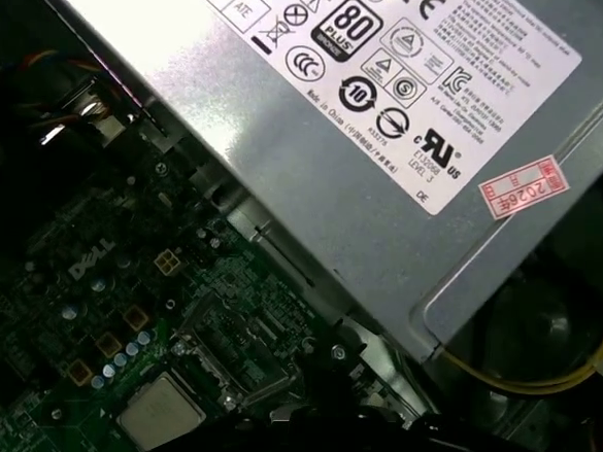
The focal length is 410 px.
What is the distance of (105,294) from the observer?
0.209m

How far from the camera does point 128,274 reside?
0.210 meters

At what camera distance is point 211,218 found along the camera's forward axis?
21.5 centimetres

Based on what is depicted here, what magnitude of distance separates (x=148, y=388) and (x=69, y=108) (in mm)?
136

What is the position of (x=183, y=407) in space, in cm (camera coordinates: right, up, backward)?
(-5.6, -8.7, -19.6)

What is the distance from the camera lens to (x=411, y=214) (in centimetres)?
7.1

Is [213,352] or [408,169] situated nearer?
[408,169]

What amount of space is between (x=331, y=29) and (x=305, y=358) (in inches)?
6.49

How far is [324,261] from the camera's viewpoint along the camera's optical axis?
0.070 meters

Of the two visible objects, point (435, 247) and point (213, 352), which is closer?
point (435, 247)

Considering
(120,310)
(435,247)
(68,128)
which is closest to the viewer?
(435,247)

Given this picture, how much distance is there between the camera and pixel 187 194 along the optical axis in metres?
0.218

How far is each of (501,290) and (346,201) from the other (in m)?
0.184

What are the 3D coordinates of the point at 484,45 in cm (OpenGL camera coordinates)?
(3.5, 3.4, -7.5)

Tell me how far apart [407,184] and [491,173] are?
1.5 cm

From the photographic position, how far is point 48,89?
0.172 meters

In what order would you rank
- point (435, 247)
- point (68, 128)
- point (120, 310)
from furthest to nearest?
point (120, 310) > point (68, 128) > point (435, 247)

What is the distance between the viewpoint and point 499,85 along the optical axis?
74 millimetres

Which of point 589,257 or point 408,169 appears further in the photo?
point 589,257

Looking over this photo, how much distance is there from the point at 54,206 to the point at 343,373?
0.175 metres

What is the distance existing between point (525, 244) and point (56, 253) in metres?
0.219

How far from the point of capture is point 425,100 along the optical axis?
0.074 meters

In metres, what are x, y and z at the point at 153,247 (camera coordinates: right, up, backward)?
(-0.077, -0.011, -0.212)
